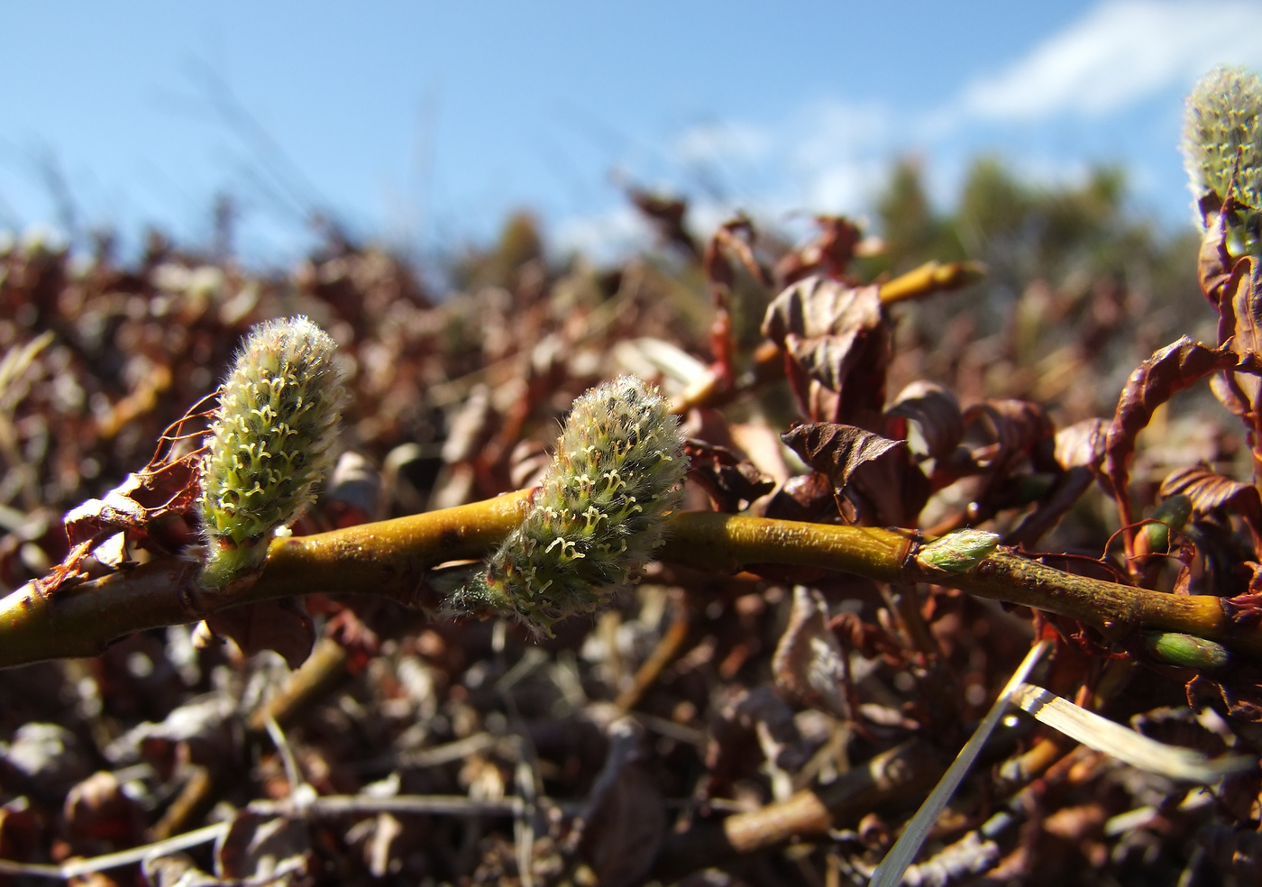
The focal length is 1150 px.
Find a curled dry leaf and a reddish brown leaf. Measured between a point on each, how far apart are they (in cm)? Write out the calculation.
Curled dry leaf: pixel (132, 502), depth: about 10.3 cm
Reddish brown leaf: pixel (1147, 399), depth: about 10.9 cm
Gap across the image: about 9.4 cm
Depth gap = 10.9 - 10.3 = 0.6 cm
Total distance = sqrt(gap across the image^2 + depth gap^2) = sqrt(9.4^2 + 0.6^2) = 9.4 cm
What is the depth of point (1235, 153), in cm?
10.6
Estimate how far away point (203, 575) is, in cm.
9.9
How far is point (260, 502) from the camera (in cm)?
9.6
